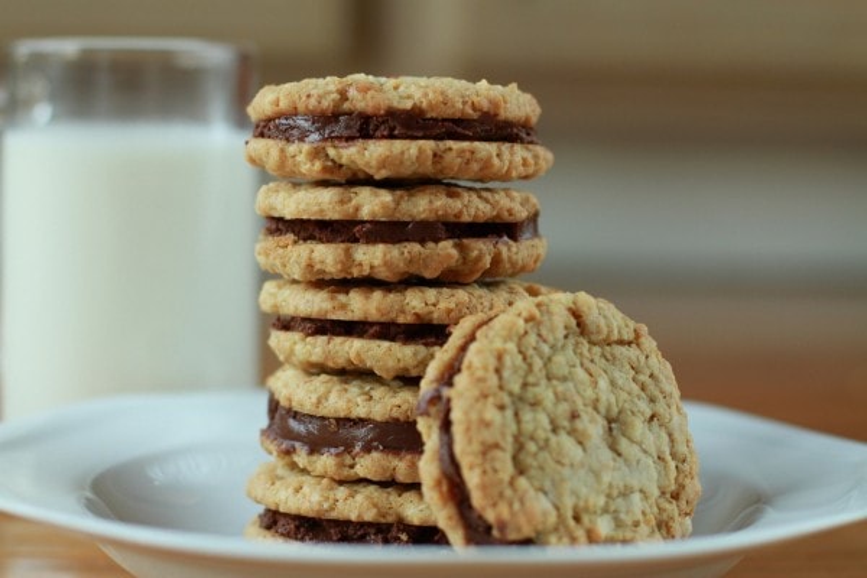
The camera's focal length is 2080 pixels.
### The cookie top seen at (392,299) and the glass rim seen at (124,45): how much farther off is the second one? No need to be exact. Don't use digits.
One hundred eighty-eight millimetres.

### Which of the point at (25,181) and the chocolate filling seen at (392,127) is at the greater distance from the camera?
The point at (25,181).

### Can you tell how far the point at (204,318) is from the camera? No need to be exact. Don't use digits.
Six hundred thirty-eight millimetres.

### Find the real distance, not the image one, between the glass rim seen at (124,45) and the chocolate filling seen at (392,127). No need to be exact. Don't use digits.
Two hundred fourteen millimetres.

